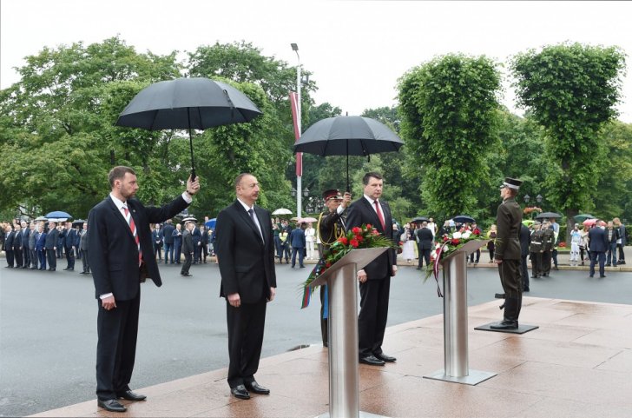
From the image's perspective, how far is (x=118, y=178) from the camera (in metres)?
5.39

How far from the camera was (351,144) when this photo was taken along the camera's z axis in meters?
9.02

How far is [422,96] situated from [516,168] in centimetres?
1689

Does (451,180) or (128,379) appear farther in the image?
(451,180)

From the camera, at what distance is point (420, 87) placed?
3184 centimetres

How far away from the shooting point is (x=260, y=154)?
4212cm

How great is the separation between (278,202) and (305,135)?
34885mm

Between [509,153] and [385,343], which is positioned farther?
[509,153]

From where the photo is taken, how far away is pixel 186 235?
23.9 m

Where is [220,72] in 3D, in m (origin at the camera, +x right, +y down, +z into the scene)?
(-6.50, -9.32, 43.91)

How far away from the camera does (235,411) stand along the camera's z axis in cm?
522

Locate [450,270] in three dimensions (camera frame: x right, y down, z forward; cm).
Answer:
(132, 60, 630)

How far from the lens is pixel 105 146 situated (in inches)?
1519

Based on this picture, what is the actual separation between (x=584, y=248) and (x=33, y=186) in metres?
28.6

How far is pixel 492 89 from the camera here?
31.7 meters

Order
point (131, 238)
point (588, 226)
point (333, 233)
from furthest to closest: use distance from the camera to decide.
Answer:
1. point (588, 226)
2. point (333, 233)
3. point (131, 238)

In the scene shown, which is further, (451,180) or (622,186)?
(622,186)

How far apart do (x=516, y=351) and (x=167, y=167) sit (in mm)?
37011

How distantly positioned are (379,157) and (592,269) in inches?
1489

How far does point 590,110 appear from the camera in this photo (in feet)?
101

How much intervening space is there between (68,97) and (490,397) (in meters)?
38.1

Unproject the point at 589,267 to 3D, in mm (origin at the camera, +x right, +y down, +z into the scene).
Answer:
(9628, 2051, 22641)

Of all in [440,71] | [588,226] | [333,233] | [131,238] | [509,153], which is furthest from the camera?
[509,153]
